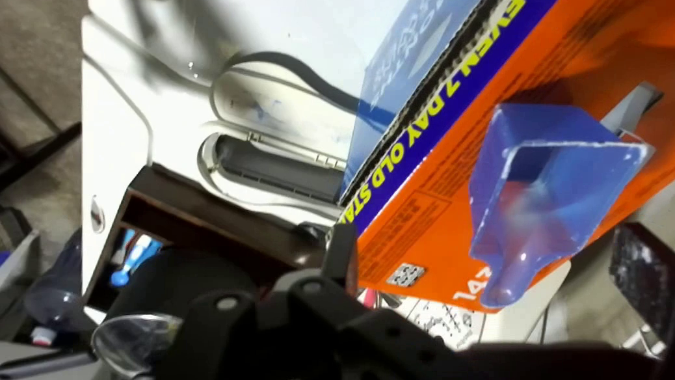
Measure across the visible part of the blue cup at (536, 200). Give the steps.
Real size ~ 11.8 cm
Opposite edges: (482, 304), (584, 111)
Apparent size = sqrt((584 - 482)**2 + (304 - 111)**2) = 218 px
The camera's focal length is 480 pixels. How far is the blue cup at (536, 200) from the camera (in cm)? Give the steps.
Depth = focal length * real size / apparent size = 480 * 11.8 / 218 = 26.0 cm
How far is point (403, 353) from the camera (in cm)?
8.5
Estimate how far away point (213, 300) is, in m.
0.107
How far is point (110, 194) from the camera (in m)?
0.717
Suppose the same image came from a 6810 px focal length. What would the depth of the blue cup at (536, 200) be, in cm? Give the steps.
Depth = focal length * real size / apparent size = 6810 * 11.8 / 218 = 368.6 cm
